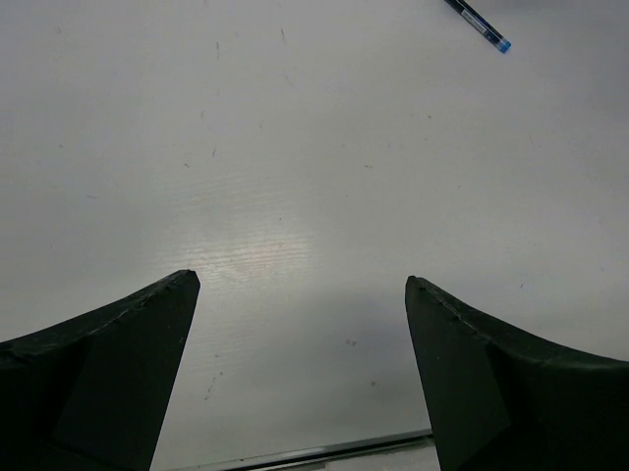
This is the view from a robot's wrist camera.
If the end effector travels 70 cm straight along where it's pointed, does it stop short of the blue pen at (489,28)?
No.
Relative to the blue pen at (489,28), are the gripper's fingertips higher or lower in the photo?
Lower.
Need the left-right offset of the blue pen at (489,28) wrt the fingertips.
17.2 cm to the right.
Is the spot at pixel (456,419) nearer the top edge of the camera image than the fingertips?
No.
